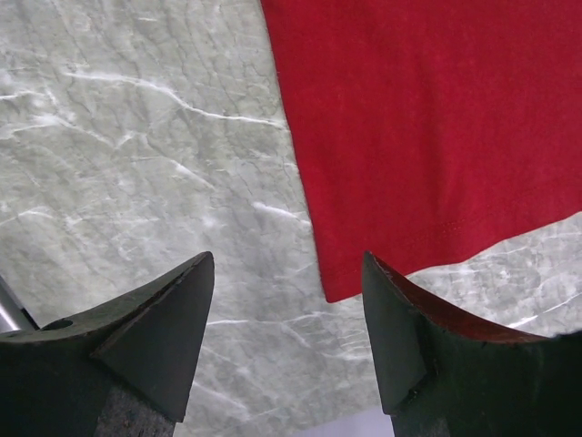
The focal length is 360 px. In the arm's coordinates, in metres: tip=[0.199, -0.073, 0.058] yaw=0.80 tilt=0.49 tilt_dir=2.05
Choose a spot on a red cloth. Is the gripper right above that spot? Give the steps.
Red cloth: pixel (433, 111)
Where the gripper would land: (273, 212)
Offset right in the image ~ 0.084 m
Offset up in the image ~ 0.053 m
Image right, in the arm's axes = (cos(yaw), sin(yaw)) = (cos(0.80), sin(0.80)) = (0.697, 0.717)
Image up, in the arm's axes = (-sin(yaw), cos(yaw)) = (-0.717, 0.697)
Move = offset right * image right + offset up * image up = 0.084 * (0.697, 0.717) + 0.053 * (-0.717, 0.697) = (0.021, 0.097) m
Goal = tip + move = (0.199, -0.073) + (0.021, 0.097) = (0.220, 0.024) m
Distance to move = sqrt(0.021**2 + 0.097**2) = 0.099 m
Lined up (within 0.02 m)? 0.099 >= 0.02, so no
